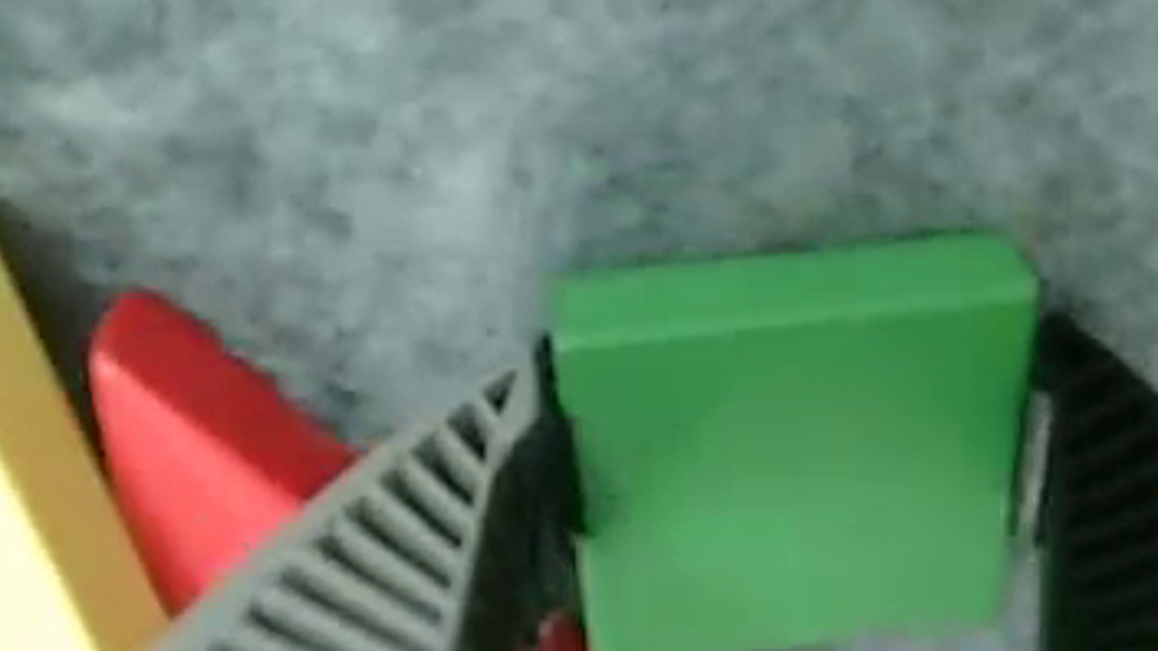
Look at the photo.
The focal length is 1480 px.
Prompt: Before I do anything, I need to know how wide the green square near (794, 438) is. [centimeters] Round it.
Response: About 3 cm, judging by the image.

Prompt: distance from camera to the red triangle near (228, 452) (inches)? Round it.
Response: 5 in or so.

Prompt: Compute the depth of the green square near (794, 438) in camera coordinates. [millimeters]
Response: Depth: 112 mm.

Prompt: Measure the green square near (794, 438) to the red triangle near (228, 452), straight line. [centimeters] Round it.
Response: Roughly 4 cm.

